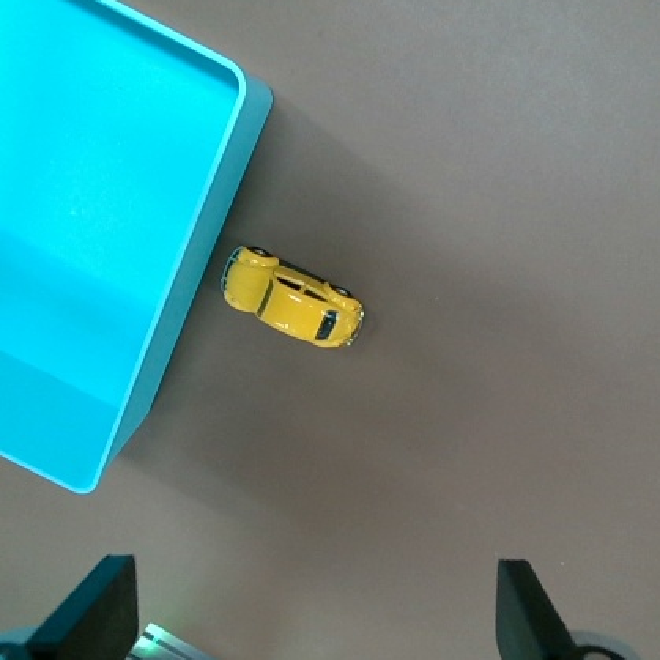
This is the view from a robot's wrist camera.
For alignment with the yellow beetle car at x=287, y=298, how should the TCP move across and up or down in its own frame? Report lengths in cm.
It's 4.2 centimetres left and 6.8 centimetres up in the gripper's frame.
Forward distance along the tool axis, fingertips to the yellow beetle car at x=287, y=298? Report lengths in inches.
11.5 inches from the fingertips.
